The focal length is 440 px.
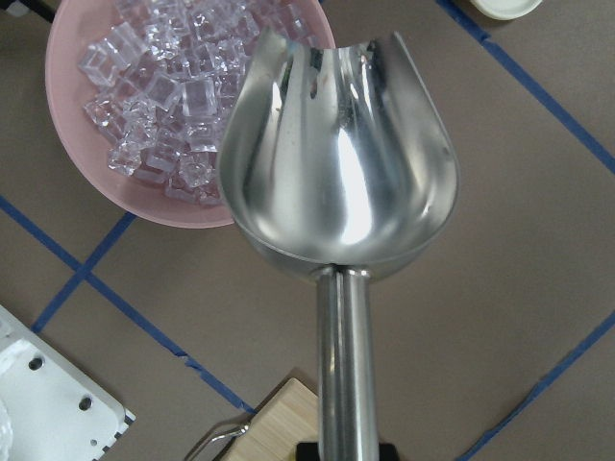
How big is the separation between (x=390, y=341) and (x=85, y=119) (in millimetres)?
322

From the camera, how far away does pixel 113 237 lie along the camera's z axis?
41.3 centimetres

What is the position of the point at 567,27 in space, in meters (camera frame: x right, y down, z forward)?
(0.221, -0.173, 0.379)

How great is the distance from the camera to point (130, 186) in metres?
0.34

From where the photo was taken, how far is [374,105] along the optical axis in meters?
0.15

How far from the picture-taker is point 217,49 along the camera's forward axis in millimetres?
328

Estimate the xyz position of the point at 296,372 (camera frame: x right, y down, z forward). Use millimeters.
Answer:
(-12, 138, 427)

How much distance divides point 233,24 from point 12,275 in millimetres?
311

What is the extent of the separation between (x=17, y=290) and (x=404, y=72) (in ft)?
1.40

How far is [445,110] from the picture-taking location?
1.279ft

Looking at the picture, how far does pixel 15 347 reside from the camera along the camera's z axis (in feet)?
1.34

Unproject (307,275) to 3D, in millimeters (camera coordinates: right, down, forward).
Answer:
(0, 13, 128)

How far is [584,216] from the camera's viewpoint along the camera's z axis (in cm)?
40.1

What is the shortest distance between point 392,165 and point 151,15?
0.26 m

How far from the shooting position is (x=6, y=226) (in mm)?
414

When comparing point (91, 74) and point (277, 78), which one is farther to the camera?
point (91, 74)

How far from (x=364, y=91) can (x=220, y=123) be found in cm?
19.9

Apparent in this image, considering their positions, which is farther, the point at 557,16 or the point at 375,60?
the point at 557,16

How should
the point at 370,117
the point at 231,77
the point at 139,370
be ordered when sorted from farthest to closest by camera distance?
1. the point at 139,370
2. the point at 231,77
3. the point at 370,117

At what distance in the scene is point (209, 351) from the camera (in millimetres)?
426

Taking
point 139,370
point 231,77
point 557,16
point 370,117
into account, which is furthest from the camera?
point 139,370

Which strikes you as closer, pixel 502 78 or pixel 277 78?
pixel 277 78

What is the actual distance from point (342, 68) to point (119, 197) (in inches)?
8.60
